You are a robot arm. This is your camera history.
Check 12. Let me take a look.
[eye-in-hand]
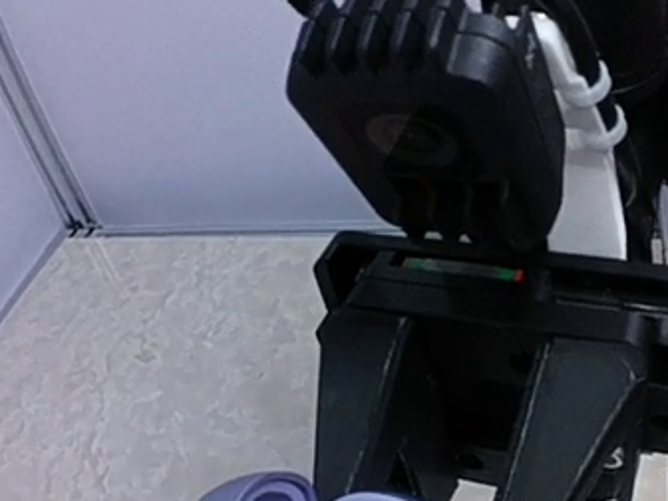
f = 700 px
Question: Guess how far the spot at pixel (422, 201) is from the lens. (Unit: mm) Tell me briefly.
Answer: Depth: 124 millimeters.

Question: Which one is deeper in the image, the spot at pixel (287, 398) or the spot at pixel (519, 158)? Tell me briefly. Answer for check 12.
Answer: The spot at pixel (287, 398), by depth.

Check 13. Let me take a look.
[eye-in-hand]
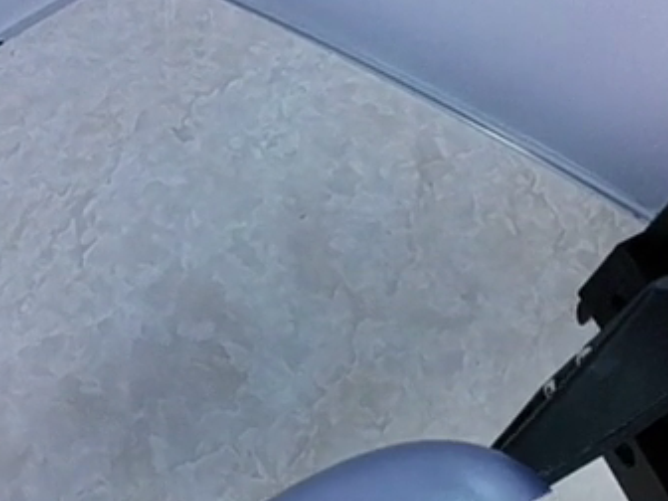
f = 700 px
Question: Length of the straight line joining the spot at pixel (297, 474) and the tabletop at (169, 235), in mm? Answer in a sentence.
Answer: It's about 199 millimeters.

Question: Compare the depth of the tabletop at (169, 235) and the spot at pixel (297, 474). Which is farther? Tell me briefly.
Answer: Farther: the tabletop at (169, 235)

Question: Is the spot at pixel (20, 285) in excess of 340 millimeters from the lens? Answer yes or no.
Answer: yes

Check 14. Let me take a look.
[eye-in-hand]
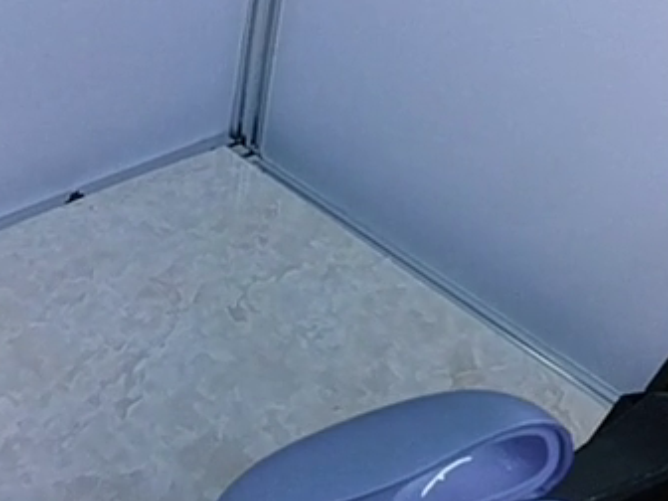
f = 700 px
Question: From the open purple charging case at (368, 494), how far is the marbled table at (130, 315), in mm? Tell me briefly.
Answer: Roughly 533 millimeters.

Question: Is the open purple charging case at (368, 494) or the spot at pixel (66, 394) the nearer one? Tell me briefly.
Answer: Should be the open purple charging case at (368, 494).

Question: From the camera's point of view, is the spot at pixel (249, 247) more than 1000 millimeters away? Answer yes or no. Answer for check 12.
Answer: no

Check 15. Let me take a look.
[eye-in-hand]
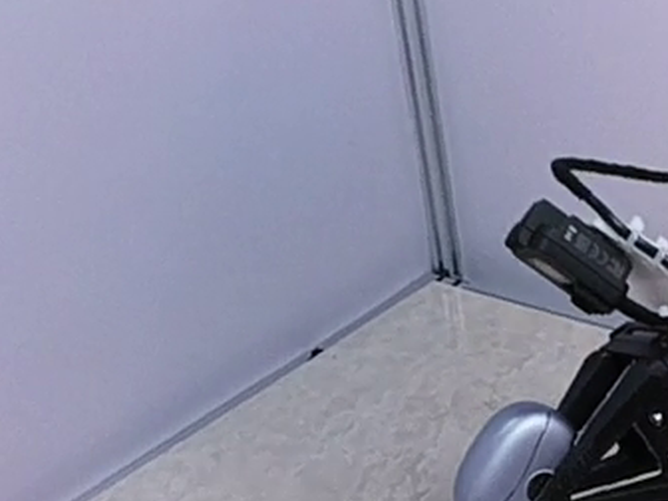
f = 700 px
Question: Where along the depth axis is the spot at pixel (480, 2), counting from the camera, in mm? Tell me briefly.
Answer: Looks like 796 millimeters.

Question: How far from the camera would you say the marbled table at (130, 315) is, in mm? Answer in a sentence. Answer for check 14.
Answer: The marbled table at (130, 315) sits about 598 millimeters away.

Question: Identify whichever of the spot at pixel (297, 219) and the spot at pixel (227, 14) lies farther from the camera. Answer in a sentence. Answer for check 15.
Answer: The spot at pixel (297, 219) lies farther out.

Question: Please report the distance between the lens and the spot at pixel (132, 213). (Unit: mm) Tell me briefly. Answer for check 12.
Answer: Depth: 917 millimeters.

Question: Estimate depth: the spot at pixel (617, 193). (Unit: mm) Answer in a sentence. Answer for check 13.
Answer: The spot at pixel (617, 193) sits about 644 millimeters away.

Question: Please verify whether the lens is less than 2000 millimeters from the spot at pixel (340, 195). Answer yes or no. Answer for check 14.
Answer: yes

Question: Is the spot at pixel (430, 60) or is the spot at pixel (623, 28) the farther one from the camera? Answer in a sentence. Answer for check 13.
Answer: The spot at pixel (430, 60), it's more distant.

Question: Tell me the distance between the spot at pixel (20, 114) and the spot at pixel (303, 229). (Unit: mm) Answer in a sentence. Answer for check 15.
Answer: My estimate is 362 millimeters.

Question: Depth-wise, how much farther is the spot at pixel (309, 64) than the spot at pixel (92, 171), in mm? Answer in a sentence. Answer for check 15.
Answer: The spot at pixel (309, 64) is 145 millimeters farther back.

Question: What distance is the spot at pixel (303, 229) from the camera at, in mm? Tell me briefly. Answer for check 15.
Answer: Close to 836 millimeters.

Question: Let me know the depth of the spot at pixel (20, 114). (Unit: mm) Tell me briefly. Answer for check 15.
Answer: About 595 millimeters from the camera.

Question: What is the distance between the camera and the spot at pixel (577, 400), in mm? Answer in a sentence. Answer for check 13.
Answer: It's about 116 millimeters away.

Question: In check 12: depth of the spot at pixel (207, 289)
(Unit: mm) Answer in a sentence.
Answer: The camera is 711 millimeters from the spot at pixel (207, 289).

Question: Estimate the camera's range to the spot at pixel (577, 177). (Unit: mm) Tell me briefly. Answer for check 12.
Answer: Estimated at 141 millimeters.

